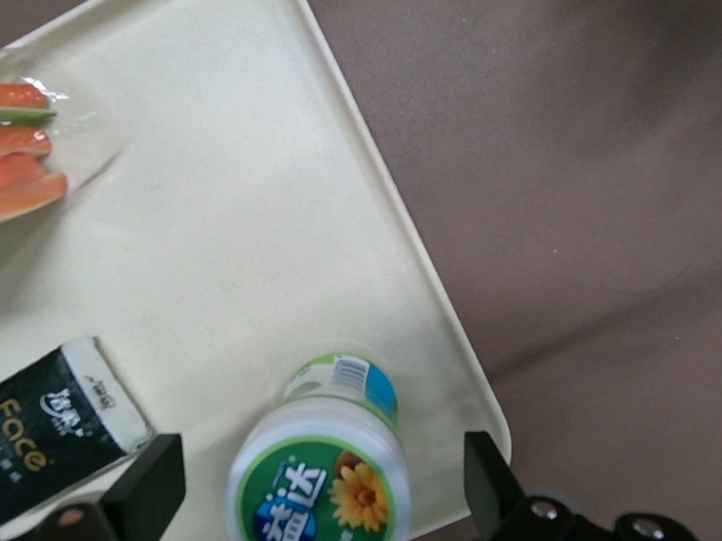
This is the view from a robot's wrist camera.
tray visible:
Yes.
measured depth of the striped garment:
No striped garment in view.
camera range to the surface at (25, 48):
20.7 centimeters.
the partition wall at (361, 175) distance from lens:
Not in this picture.
